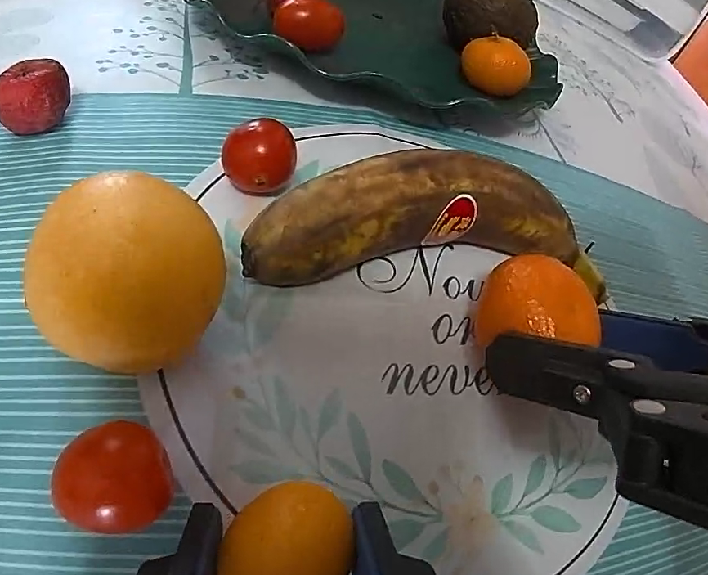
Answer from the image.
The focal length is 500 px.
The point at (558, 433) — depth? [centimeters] 16.7 centimeters
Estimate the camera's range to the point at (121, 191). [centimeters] 10.7 centimeters
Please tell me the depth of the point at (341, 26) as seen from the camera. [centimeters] 24.2 centimeters
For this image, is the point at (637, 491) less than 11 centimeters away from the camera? yes
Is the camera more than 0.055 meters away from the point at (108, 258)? yes
